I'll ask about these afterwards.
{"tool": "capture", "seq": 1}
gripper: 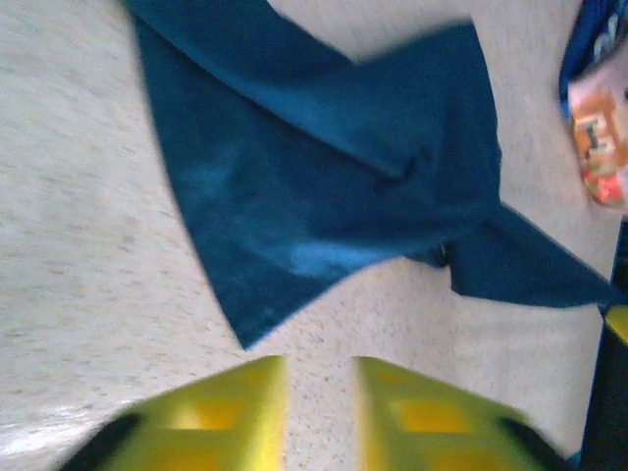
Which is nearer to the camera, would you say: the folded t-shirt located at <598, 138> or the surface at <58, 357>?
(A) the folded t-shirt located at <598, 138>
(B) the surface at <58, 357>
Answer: (B) the surface at <58, 357>
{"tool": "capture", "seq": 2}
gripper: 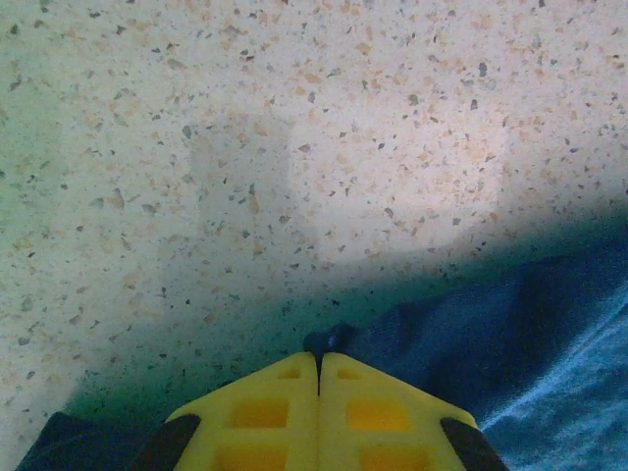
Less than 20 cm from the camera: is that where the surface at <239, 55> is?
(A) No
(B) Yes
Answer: (B) Yes
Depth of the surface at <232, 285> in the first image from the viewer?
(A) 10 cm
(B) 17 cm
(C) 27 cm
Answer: (C) 27 cm
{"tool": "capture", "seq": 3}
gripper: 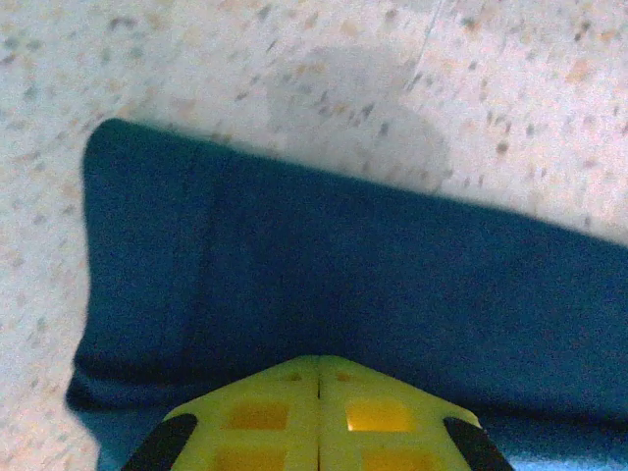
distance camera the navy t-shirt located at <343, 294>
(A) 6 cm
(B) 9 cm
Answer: (B) 9 cm
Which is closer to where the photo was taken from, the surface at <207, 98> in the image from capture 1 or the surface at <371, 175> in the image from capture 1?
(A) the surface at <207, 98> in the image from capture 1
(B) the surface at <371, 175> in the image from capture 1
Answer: (A) the surface at <207, 98> in the image from capture 1
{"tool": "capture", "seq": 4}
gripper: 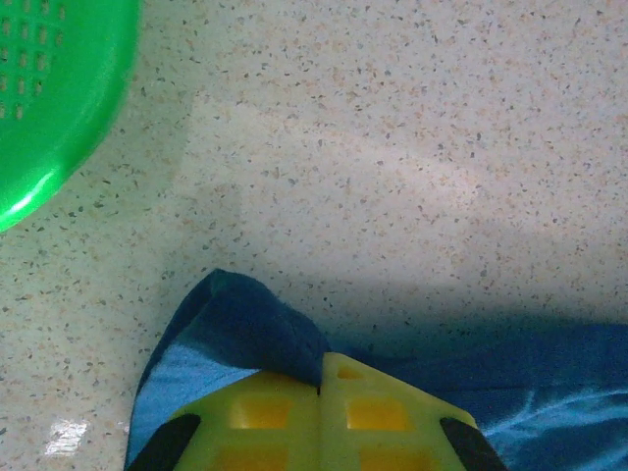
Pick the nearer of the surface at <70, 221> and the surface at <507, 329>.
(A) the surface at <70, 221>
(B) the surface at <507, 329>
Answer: (A) the surface at <70, 221>
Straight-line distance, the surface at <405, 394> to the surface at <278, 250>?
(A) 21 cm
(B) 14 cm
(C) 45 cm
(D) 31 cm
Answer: (B) 14 cm
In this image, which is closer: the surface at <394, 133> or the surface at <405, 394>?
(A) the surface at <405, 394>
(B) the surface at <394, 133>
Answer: (A) the surface at <405, 394>
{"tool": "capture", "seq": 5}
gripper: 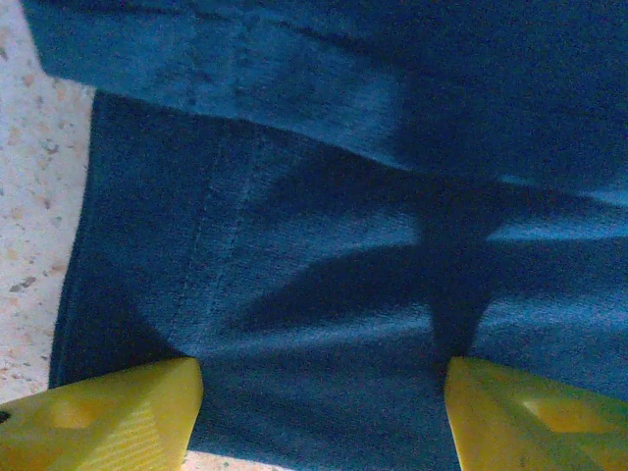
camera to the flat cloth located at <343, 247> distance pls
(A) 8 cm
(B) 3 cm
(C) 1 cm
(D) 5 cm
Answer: (A) 8 cm
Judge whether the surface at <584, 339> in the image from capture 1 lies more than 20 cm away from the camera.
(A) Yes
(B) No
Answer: (A) Yes
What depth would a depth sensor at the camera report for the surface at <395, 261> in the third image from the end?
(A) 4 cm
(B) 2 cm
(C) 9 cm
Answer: (C) 9 cm
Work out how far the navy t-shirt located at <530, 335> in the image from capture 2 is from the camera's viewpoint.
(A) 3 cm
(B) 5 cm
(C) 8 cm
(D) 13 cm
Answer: (D) 13 cm
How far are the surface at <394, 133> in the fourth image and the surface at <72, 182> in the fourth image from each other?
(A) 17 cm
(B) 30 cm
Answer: (A) 17 cm
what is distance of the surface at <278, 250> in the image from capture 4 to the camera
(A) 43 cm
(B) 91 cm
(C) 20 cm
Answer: (C) 20 cm
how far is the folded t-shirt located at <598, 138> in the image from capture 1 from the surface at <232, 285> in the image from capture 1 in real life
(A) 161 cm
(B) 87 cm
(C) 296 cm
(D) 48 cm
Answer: (D) 48 cm
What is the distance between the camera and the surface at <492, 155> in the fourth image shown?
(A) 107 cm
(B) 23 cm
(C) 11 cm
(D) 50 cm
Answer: (B) 23 cm
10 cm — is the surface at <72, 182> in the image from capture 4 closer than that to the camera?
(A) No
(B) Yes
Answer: (A) No
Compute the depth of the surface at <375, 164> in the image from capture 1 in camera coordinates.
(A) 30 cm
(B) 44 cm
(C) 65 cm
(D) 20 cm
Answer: (A) 30 cm
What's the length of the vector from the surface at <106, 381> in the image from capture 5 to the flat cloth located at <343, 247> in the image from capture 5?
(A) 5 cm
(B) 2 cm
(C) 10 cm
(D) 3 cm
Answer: (A) 5 cm
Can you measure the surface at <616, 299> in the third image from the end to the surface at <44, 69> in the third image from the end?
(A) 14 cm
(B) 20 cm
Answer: (A) 14 cm
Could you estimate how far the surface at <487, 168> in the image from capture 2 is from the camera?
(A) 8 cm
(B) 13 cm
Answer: (B) 13 cm
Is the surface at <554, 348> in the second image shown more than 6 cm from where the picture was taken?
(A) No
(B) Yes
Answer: (B) Yes
